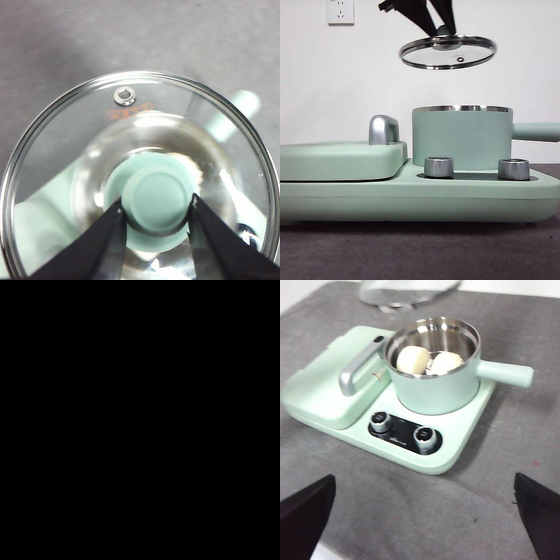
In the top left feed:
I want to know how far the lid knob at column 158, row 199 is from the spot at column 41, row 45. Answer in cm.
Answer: 38.8 cm.
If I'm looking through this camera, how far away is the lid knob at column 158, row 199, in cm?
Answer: 11.1 cm.
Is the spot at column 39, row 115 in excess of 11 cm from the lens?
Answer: Yep.
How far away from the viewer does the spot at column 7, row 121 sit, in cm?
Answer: 38.8 cm.
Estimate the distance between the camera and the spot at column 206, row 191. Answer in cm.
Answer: 18.7 cm.
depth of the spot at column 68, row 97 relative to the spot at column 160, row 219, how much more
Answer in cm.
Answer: 5.0 cm.
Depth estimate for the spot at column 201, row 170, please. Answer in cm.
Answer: 18.8 cm.
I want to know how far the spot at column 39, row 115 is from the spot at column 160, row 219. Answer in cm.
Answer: 9.3 cm.
